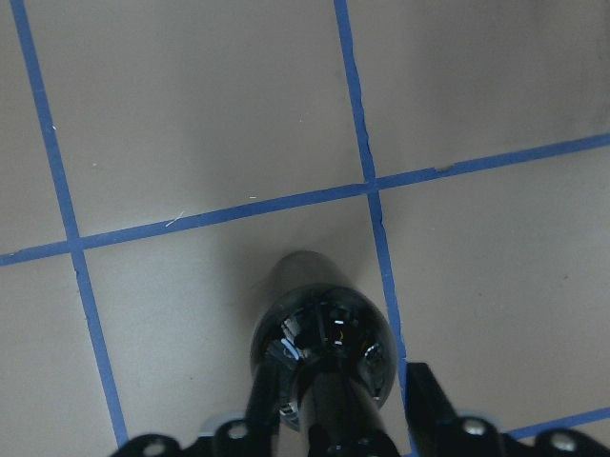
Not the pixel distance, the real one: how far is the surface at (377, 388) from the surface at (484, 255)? 21.0cm
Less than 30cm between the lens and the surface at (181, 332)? No
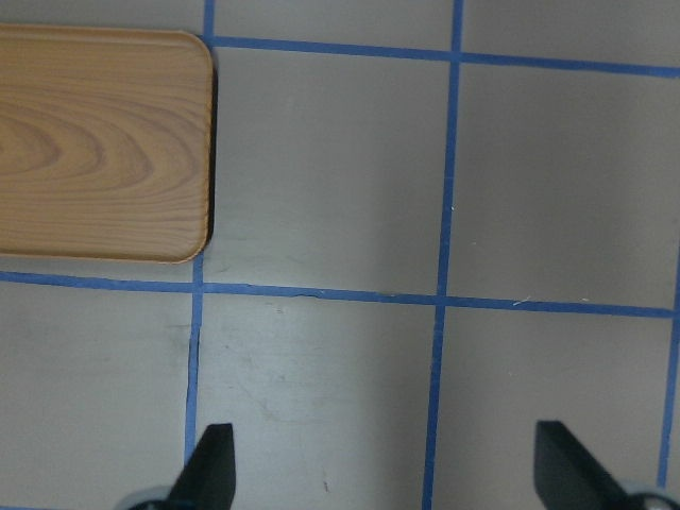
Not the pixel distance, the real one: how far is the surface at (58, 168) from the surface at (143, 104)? 10.4cm
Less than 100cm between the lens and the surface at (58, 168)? Yes
